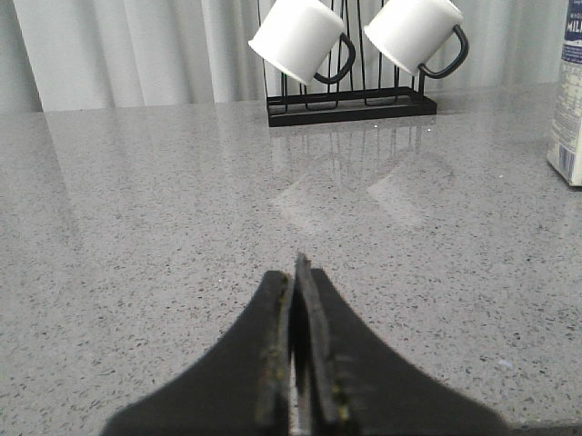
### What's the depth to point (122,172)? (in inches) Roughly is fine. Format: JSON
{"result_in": 18}

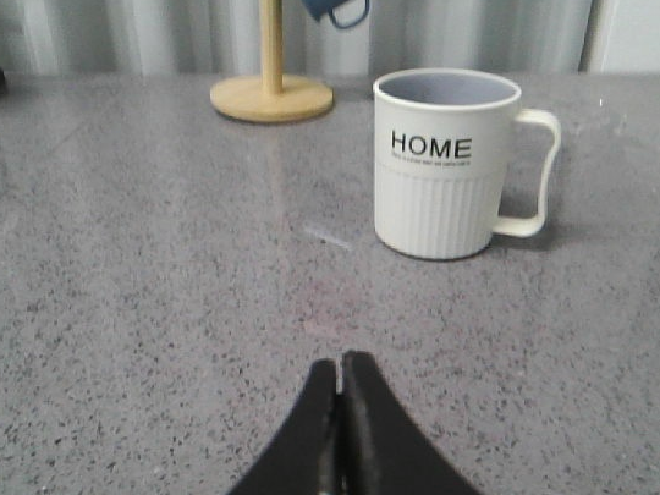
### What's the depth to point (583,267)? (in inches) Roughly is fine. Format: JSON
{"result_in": 14}

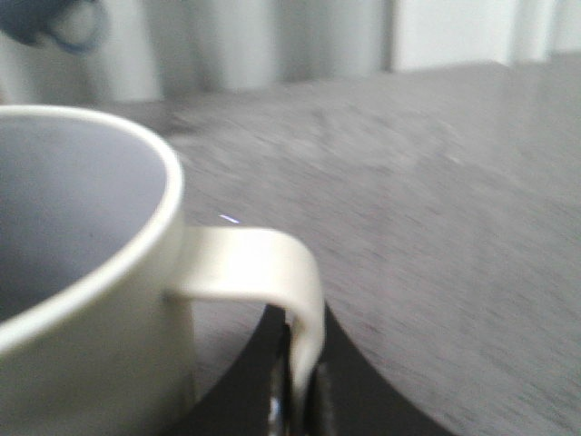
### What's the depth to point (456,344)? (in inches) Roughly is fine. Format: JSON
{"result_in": 8}

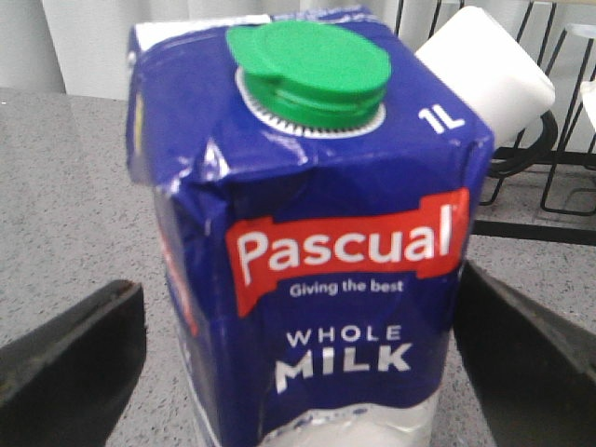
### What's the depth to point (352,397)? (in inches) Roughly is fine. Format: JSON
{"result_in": 4}

